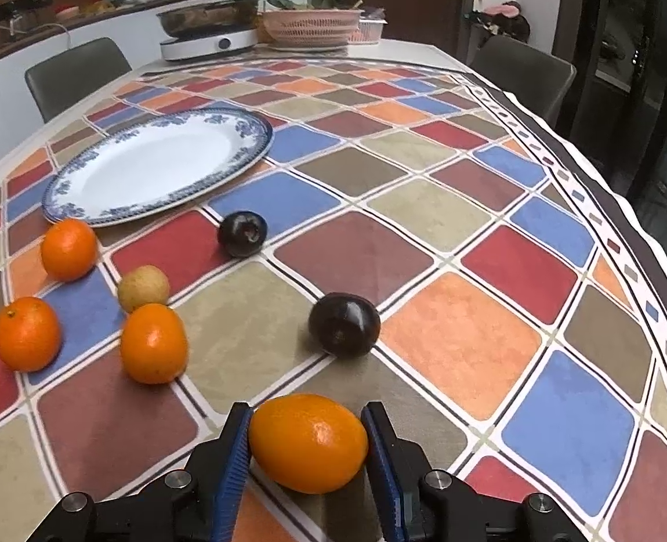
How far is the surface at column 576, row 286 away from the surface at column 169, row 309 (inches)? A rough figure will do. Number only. 9
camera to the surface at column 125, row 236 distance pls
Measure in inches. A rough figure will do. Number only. 8
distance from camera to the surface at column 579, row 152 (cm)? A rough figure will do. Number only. 37
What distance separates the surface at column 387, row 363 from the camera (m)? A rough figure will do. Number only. 0.15
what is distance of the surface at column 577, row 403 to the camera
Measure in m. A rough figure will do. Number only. 0.14
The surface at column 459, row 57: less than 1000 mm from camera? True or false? false
